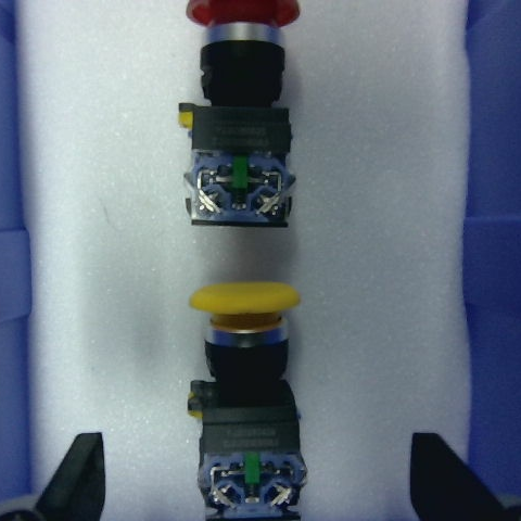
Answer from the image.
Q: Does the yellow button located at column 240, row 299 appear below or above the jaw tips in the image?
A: above
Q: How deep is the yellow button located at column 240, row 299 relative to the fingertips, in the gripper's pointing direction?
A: 1.7cm
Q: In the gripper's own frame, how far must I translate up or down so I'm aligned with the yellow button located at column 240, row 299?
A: up by 4.3cm
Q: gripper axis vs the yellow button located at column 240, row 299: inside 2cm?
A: nope
